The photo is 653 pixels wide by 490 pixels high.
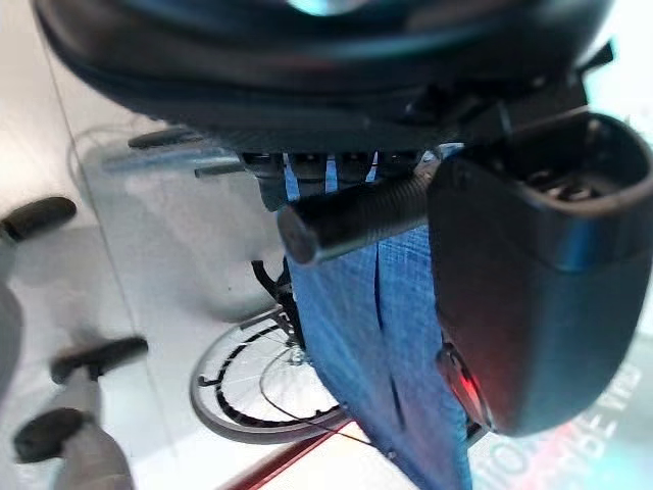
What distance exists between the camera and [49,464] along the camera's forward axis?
0.41 m

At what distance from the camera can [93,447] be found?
402 mm

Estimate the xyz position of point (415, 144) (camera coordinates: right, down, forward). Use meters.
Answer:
(0.016, -0.024, 0.067)

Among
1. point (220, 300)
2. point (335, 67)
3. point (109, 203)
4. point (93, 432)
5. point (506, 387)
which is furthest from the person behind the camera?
point (220, 300)

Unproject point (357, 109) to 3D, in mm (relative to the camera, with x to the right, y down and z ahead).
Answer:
(3, -25, 54)

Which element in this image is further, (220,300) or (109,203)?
(220,300)

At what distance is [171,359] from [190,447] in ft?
0.95

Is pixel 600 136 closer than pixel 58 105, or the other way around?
pixel 600 136

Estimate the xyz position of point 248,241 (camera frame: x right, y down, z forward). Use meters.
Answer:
(-0.247, -0.035, 0.824)

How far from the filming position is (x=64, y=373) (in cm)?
65.4

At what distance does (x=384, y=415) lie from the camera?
35.2 centimetres

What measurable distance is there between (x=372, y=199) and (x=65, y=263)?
73.8 centimetres

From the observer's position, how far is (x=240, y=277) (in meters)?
0.84

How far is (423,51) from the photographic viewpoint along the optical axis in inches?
1.78

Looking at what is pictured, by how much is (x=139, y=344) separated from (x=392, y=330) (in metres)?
0.70

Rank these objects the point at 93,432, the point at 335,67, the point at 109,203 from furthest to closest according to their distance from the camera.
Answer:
the point at 109,203
the point at 93,432
the point at 335,67

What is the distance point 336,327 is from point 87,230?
0.57 meters

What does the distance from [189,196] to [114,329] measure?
0.34 meters

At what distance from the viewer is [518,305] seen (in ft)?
0.19

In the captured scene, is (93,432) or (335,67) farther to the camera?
(93,432)

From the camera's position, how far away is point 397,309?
0.27 meters

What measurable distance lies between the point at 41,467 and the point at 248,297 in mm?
510

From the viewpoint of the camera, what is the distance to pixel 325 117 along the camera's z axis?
56mm
